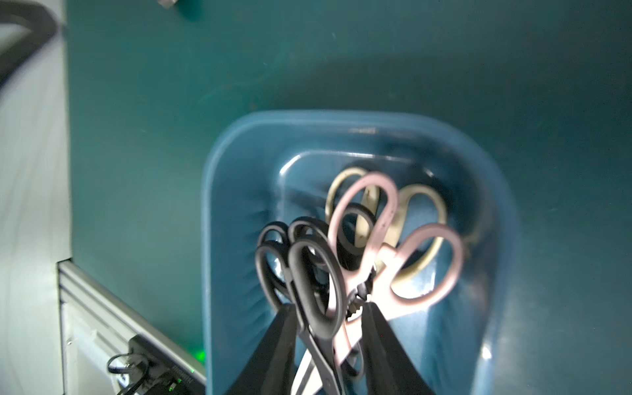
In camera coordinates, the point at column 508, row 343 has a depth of 14.7 centimeters.
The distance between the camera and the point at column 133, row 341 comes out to 29.2 centimeters.
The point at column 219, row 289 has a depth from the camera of 15.6 centimeters.
